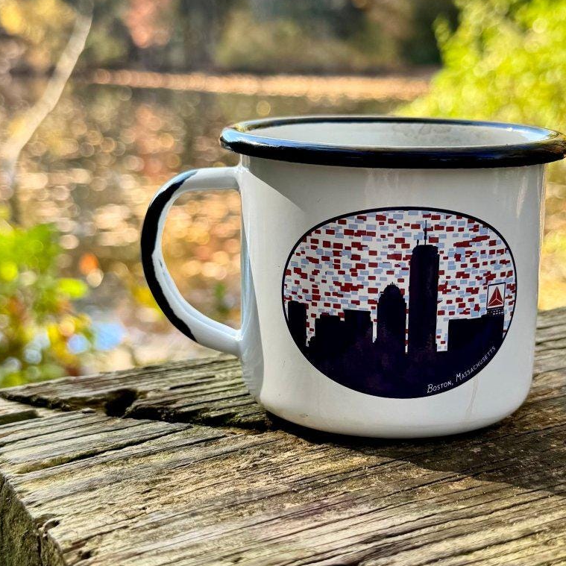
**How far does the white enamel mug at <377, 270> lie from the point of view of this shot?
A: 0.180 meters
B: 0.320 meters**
B

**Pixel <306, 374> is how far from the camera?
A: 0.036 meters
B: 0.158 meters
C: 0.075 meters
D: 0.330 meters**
D

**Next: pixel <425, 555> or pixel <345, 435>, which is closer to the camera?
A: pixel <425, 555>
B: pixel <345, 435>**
A

